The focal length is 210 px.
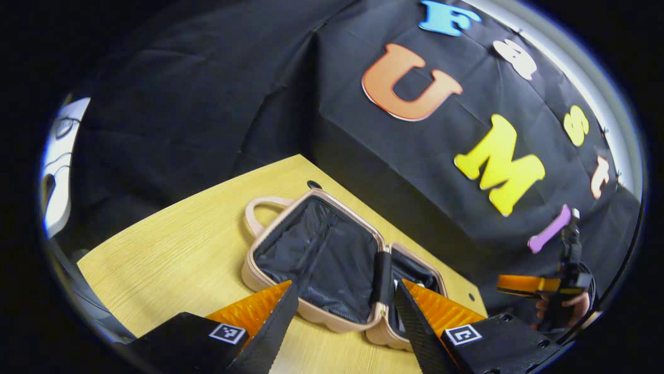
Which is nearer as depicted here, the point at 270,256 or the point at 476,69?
the point at 270,256

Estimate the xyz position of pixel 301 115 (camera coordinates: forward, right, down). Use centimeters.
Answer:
(59.9, -9.9, -25.7)

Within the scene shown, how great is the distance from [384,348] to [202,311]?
0.893 feet

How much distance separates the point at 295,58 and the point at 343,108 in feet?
0.817

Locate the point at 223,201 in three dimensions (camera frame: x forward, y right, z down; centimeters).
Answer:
(29.1, -17.5, 2.3)

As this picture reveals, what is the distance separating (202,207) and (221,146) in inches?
15.60

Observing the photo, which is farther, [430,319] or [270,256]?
[270,256]

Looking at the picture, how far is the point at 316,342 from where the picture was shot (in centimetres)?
17.9

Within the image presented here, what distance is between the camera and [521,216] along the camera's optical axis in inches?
19.87

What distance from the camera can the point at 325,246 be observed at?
0.968 ft

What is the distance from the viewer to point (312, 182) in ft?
1.779

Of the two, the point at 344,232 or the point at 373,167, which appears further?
the point at 373,167

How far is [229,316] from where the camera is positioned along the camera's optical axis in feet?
0.250

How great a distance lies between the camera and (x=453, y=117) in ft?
1.580

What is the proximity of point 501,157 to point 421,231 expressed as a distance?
1.368ft

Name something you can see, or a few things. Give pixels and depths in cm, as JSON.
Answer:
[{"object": "wooden table", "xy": [189, 256], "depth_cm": 18.3}, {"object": "suitcase handle", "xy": [258, 211], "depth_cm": 33.7}, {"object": "small pink suitcase", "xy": [338, 262], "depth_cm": 28.1}]

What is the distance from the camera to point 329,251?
29.2cm

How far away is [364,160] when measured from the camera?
0.612m
